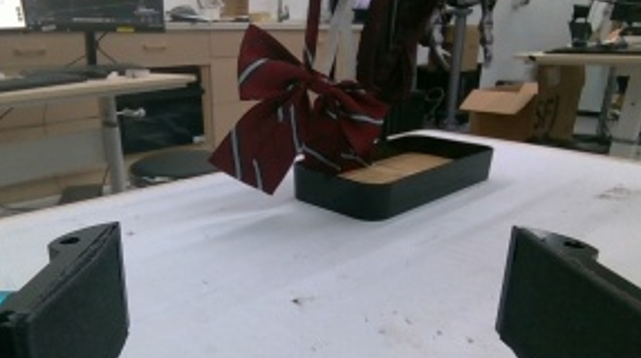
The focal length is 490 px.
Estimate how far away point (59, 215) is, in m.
0.399
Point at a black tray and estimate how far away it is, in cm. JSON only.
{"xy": [364, 200], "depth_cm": 37.4}
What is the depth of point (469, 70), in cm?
358.7
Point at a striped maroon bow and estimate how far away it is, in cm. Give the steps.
Position in the image: (326, 130)
Endpoints: (261, 190), (320, 72)
Apparent span = √((320 - 261)² + (190 - 72)²) = 132 px
True span ≈ 10.0 cm
Distance = focal length · true span / apparent span = 490 · 10.0 / 132 = 37.1 cm
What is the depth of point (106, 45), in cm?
240.4
